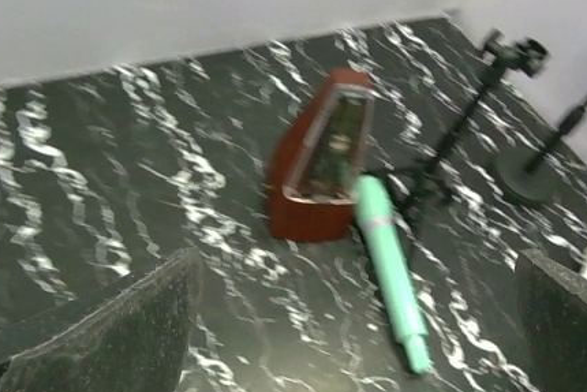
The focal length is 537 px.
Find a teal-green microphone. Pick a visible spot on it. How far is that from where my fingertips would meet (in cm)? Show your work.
Where the fingertips would meet: at (357, 262), depth ≈ 14.9 cm
Teal-green microphone: at (391, 269), depth ≈ 59.7 cm
Forward = object depth - fingertip depth = 59.7 - 14.9 = 44.8 cm
Right of the fingertips ≈ 3.2 cm
Down from the fingertips ≈ 6.3 cm
Total distance = sqrt(forward^2 + right^2 + down^2) = sqrt(44.8^2 + 3.2^2 + 6.3^2) = 45.4 cm
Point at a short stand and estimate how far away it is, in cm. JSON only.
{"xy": [449, 140], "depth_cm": 56.9}
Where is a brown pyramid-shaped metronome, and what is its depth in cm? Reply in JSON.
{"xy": [322, 154], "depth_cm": 54.2}
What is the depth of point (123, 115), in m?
0.64
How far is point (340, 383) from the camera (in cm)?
53.4
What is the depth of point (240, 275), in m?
0.57
